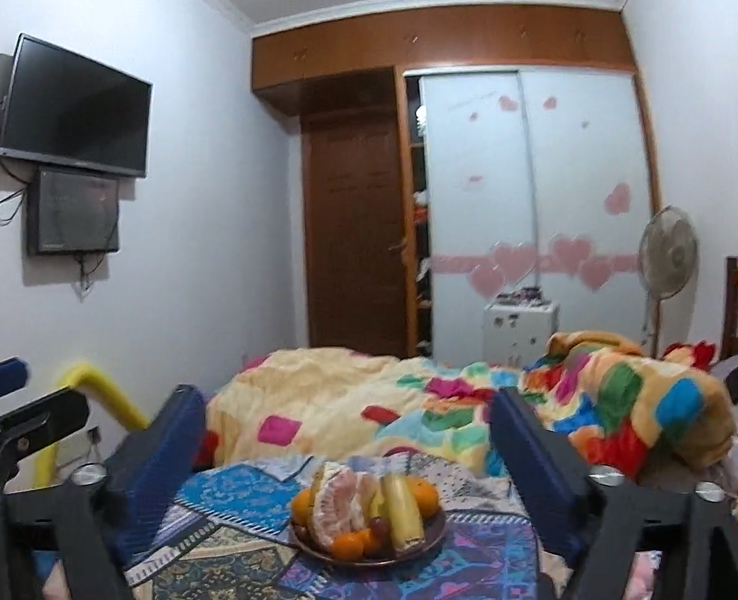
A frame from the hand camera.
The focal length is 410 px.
- What's the z-distance of point (138, 4) from the camera? In m, please. Tell me briefly.
- The distance from the camera to point (138, 4) is 1.30 meters.
- If you measured straight from the plate at (433, 539) to point (151, 235) with a ruler, what would you get? In m, please. Answer in a sentence.
- The distance from the plate at (433, 539) to point (151, 235) is 1.71 meters.
- Of the bananas at (400, 509) and point (410, 271), which lies nearer to the camera? Answer in a sentence.
- Between point (410, 271) and the bananas at (400, 509), the nearer to the camera turns out to be the bananas at (400, 509).
- Where along the depth axis is point (454, 291), counting from the camera? In m, please. Answer in a sentence.
- Relative to the camera, point (454, 291) sits at a depth of 2.31 meters.
- In terms of distance from the camera, does point (151, 235) exceed the plate at (433, 539)?
- yes
- How long would a straight line from the pomelo at (340, 501) to point (608, 199) be? In m, please. Answer in a sentence.
- The distance of the pomelo at (340, 501) from point (608, 199) is about 2.26 meters.
